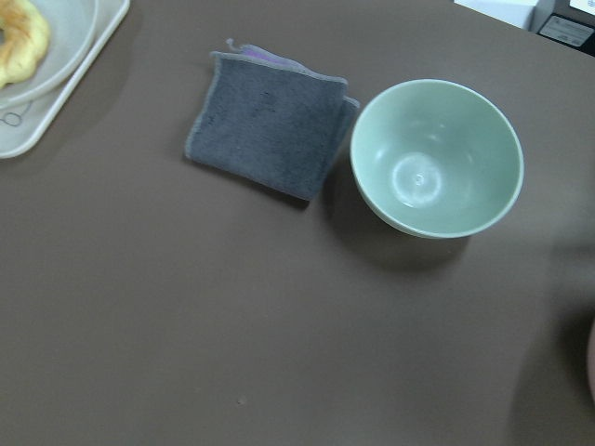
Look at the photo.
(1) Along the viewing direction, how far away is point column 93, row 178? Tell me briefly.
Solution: That's 384 mm.
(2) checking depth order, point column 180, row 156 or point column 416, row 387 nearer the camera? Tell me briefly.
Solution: Point column 416, row 387 is closer.
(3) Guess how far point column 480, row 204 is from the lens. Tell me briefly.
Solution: About 350 mm.
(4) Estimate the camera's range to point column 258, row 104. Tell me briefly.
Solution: Approximately 398 mm.
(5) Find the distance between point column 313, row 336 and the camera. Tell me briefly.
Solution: The camera is 348 mm from point column 313, row 336.
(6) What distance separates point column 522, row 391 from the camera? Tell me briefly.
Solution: About 338 mm from the camera.
